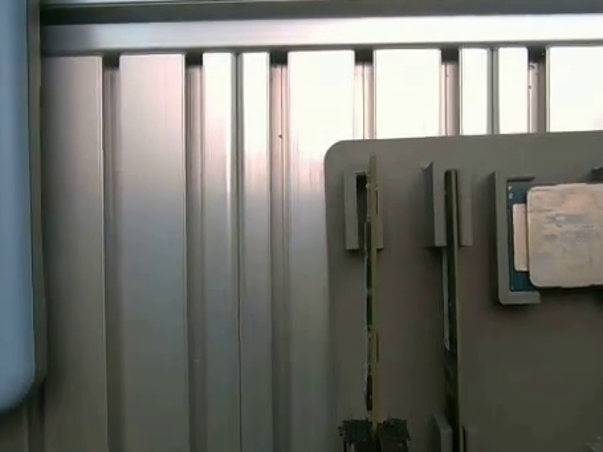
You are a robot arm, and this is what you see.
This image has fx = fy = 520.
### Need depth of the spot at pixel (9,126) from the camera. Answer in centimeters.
The spot at pixel (9,126) is at a depth of 22.6 cm.

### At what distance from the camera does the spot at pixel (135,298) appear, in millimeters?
The spot at pixel (135,298) lies at roughly 251 mm from the camera.

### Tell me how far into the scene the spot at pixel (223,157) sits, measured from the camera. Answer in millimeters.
The depth of the spot at pixel (223,157) is 251 mm.

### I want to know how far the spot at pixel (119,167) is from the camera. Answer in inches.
The estimated depth of the spot at pixel (119,167) from the camera is 10.1 in.

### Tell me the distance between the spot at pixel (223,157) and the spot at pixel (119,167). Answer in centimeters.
Straight-line distance, the spot at pixel (223,157) to the spot at pixel (119,167): 5.0 cm.

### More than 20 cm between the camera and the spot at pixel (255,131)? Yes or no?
Yes

